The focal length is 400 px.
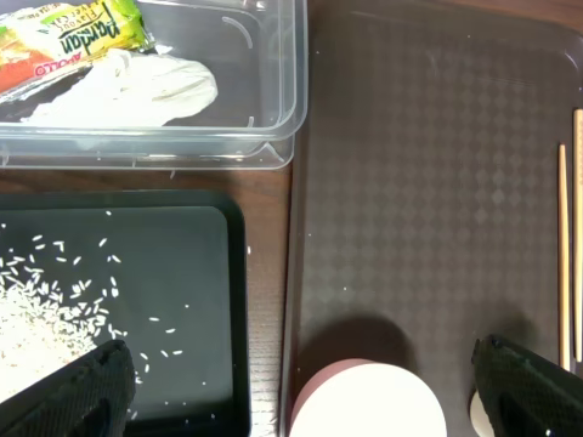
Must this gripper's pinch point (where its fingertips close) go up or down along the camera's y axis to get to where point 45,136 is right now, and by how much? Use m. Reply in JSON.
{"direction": "up", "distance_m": 0.079}

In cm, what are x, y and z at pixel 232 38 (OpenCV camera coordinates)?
(-4.6, -14.1, 30.8)

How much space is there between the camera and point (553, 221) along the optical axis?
36.5cm

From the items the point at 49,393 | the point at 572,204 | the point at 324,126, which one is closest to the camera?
the point at 49,393

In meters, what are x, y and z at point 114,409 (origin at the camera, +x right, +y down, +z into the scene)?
(-0.040, 0.044, 0.090)

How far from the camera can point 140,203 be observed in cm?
29.4

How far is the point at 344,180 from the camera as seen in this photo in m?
0.325

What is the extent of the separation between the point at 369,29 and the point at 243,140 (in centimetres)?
18.0

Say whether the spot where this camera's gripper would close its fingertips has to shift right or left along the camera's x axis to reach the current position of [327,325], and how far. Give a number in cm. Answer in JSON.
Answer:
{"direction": "right", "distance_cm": 2.8}

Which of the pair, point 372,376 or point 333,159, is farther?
point 333,159

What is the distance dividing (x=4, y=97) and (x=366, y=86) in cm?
26.3

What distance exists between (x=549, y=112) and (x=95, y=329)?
1.426 feet

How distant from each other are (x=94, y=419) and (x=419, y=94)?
33.6cm

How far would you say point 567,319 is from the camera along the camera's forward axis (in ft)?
1.190

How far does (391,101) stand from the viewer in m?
0.336

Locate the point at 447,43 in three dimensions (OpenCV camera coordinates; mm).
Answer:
(140, -157, 348)

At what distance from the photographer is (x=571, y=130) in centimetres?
37.1

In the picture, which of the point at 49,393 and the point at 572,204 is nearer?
the point at 49,393

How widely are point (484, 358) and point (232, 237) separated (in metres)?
0.237

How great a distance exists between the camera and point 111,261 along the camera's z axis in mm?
289

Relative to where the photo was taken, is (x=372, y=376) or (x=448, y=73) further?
(x=448, y=73)

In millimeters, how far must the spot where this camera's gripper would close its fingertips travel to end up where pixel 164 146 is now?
214

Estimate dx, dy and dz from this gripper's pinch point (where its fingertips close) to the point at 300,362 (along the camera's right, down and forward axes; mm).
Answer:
(6, 81, 219)

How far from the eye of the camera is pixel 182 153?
29.0 cm

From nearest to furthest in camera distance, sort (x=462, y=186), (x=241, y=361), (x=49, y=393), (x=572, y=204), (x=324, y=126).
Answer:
(x=49, y=393) → (x=241, y=361) → (x=324, y=126) → (x=462, y=186) → (x=572, y=204)

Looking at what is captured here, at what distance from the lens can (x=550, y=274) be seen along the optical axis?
1.191 ft
